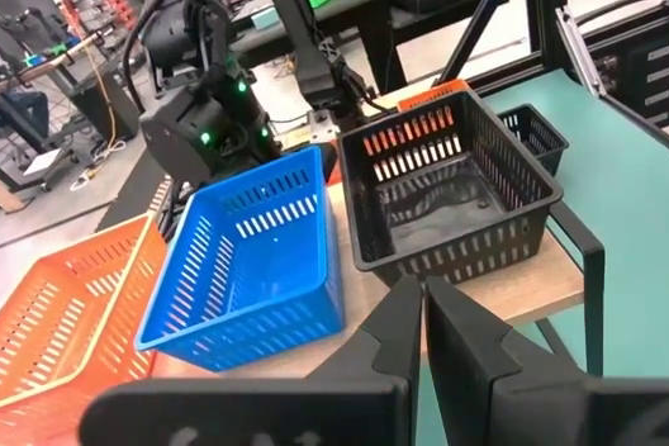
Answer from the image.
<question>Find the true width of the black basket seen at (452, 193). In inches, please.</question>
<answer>around 4.5 in</answer>
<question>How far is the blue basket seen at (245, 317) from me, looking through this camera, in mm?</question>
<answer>around 219 mm</answer>
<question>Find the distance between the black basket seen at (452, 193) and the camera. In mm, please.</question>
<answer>around 315 mm</answer>
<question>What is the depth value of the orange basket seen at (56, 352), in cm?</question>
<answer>around 31.7 cm</answer>
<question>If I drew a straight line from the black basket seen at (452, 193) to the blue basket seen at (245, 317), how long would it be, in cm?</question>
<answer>around 17.5 cm</answer>
